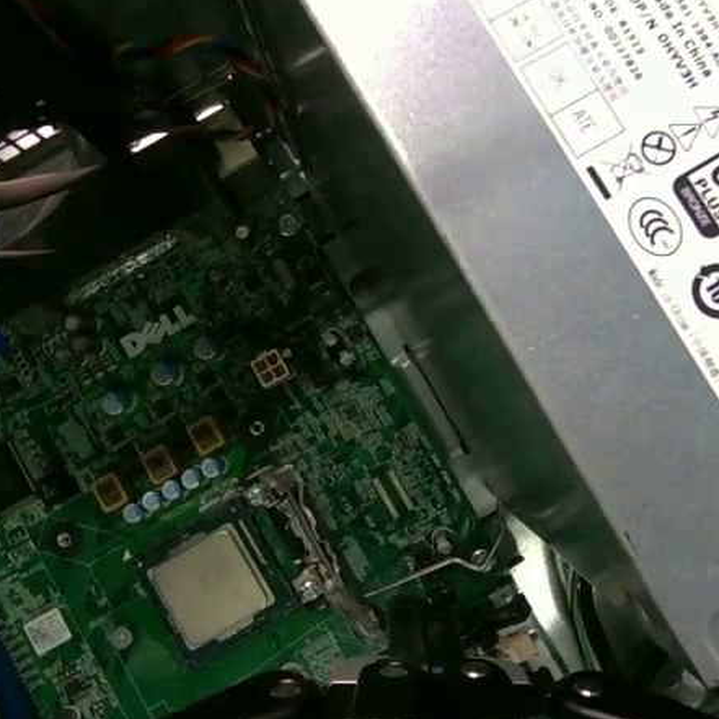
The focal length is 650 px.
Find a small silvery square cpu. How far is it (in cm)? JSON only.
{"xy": [211, 586], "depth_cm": 21.1}
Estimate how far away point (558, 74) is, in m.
0.082
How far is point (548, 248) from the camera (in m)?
0.080
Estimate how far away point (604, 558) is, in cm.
9.4
